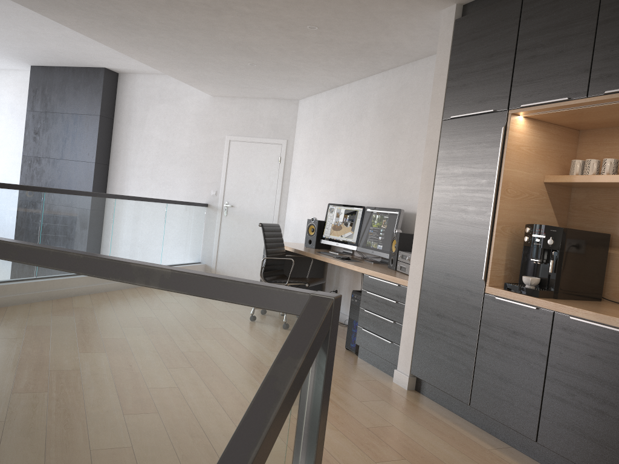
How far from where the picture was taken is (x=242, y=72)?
20.8 ft

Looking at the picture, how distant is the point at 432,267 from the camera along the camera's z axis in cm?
366

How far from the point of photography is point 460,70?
141 inches

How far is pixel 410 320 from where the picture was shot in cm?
382

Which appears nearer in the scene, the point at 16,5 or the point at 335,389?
the point at 335,389

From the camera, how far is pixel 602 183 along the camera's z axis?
301cm

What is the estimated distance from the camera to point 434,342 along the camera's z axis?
11.7 feet

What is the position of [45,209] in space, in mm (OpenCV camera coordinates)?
(-2567, -220, 5214)

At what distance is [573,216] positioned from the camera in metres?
3.38

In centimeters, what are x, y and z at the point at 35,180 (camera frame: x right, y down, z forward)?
(-445, -83, 872)

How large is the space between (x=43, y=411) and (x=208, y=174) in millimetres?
6837

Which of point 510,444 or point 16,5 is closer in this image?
point 510,444

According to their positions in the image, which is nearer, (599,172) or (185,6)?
(599,172)

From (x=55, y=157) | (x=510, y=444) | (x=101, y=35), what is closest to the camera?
(x=510, y=444)

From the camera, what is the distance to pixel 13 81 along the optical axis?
9.32 m

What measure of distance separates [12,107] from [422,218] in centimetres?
838

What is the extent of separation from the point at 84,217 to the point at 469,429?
4.41 metres

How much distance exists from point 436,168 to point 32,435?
9.80 ft

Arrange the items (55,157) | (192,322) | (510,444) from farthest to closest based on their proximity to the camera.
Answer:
(55,157)
(510,444)
(192,322)

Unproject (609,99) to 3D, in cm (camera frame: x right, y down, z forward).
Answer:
(146, -64, 261)

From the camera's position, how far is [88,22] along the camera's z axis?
5089mm

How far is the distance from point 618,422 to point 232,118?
21.5 feet

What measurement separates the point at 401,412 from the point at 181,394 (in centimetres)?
237
